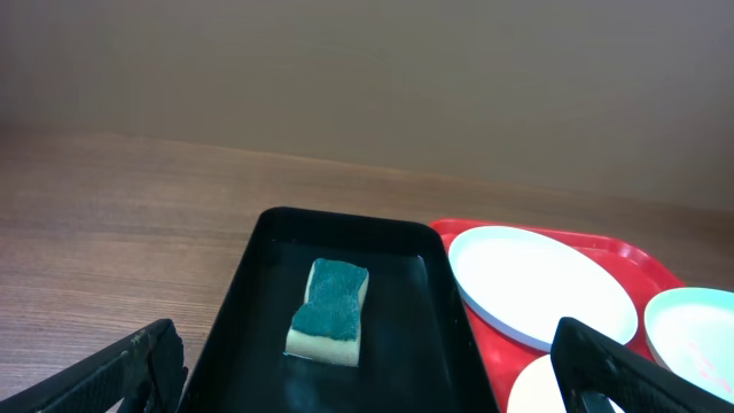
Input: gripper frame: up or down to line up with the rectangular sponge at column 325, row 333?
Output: Down.
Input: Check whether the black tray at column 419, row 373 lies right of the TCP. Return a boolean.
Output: True
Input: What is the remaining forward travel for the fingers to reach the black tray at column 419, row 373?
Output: 0.129 meters.
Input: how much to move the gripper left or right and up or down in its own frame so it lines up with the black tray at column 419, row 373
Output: 0.040 meters to the right and 0.168 meters down.
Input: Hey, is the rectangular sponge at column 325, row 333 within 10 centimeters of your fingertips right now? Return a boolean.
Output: False
